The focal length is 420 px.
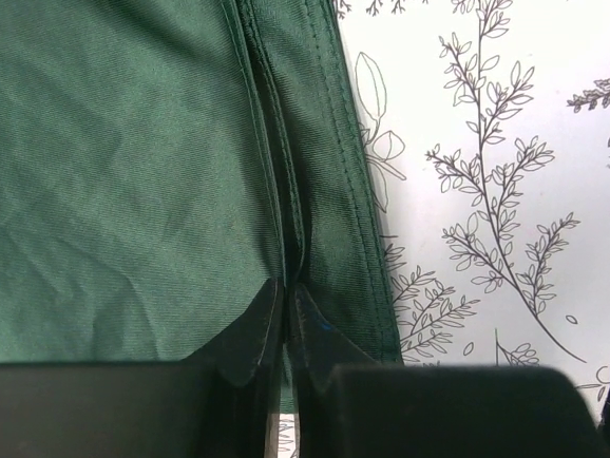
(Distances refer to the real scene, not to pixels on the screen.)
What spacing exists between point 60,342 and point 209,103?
0.455ft

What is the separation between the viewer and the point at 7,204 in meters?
0.176

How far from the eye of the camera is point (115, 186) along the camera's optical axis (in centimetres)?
16.2

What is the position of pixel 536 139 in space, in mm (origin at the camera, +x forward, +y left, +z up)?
(123, -68, 26)

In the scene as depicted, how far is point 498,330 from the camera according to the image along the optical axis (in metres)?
0.143

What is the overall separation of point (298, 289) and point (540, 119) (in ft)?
0.286

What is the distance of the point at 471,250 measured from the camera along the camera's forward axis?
0.450 ft

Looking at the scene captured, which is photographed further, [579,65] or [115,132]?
[115,132]

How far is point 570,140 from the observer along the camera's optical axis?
0.399 ft

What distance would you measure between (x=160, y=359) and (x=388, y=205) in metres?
0.122

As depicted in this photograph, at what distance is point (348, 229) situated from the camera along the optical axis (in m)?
0.141

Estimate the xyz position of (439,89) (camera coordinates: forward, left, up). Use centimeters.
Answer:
(12.5, -4.0, 4.2)

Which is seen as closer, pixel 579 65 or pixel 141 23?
pixel 579 65

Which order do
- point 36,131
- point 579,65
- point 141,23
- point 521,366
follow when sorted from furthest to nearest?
point 36,131
point 141,23
point 579,65
point 521,366

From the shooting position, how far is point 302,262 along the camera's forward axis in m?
0.146

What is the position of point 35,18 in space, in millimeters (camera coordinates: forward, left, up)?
(147, 98, 76)

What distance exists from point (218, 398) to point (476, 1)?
12.5 centimetres

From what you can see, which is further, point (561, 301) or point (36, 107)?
point (36, 107)

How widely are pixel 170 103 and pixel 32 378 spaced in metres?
0.131

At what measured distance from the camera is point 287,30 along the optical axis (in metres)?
0.127

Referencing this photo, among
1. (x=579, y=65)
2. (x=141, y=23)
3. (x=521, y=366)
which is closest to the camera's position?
(x=521, y=366)

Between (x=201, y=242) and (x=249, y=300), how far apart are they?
29 millimetres

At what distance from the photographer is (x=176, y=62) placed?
14.1 centimetres
